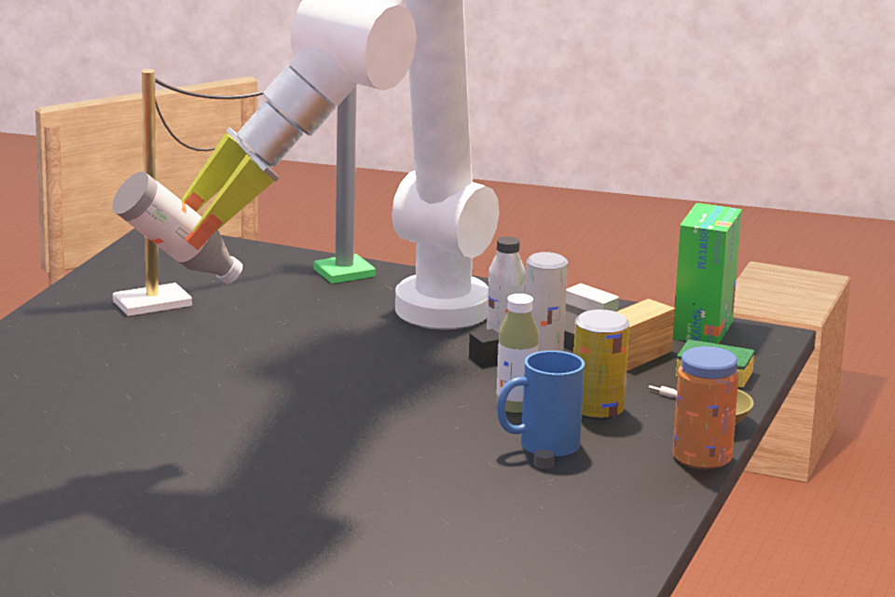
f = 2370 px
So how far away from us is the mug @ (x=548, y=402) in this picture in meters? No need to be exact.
2.8 m

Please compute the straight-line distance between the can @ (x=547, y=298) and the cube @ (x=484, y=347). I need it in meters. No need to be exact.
0.1 m

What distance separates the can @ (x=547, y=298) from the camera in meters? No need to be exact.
3.0 m

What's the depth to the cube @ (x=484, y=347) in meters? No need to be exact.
3.0 m

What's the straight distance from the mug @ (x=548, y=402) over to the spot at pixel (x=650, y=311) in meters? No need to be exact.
0.3 m

